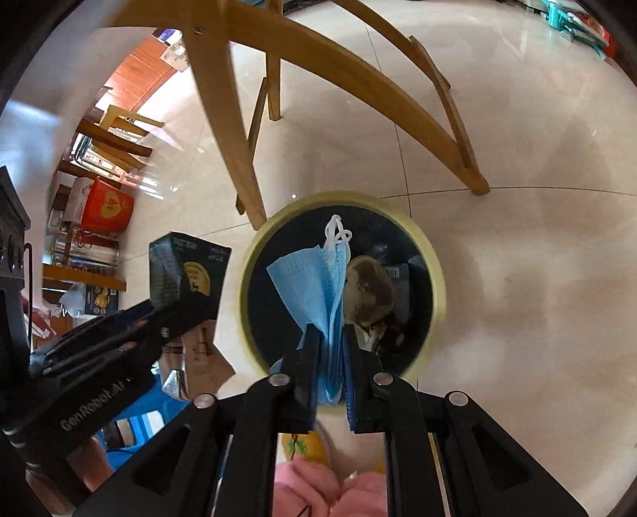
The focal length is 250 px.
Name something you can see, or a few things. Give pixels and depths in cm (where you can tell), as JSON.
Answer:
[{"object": "blue face mask", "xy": [315, 278], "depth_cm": 12.8}, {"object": "yellow-rimmed trash bin", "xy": [438, 278]}]

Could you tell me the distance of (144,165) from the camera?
1102 mm

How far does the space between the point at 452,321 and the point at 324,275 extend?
419 mm

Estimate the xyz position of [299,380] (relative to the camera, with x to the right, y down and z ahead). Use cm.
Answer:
(-1.0, 3.7, 8.0)

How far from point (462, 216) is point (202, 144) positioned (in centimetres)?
98.5

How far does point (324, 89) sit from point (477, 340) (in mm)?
817

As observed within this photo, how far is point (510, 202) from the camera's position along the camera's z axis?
16.19 inches

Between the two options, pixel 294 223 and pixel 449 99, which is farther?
pixel 449 99

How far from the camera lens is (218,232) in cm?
70.1

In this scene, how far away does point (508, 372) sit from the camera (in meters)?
0.384

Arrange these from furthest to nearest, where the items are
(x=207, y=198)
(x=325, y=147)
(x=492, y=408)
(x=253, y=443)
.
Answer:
(x=207, y=198) → (x=325, y=147) → (x=492, y=408) → (x=253, y=443)

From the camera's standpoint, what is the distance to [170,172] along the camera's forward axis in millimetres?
909

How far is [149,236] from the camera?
0.908 meters

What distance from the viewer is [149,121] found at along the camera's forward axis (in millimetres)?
1177

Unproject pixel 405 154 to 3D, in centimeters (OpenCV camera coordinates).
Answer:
(18.2, -28.0, 50.9)

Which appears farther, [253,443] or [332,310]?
[332,310]

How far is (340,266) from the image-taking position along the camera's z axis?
0.127 metres
